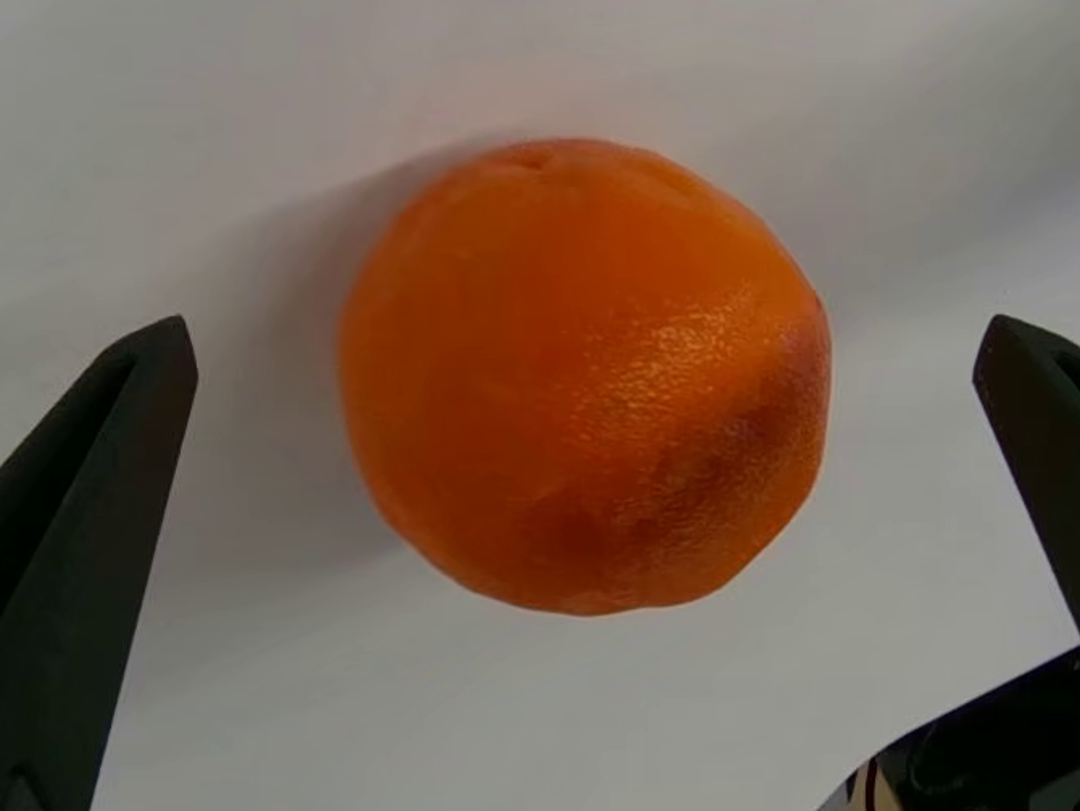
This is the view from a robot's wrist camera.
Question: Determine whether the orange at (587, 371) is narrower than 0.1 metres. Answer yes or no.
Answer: Yes

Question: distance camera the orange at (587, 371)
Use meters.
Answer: Approx. 0.13 metres

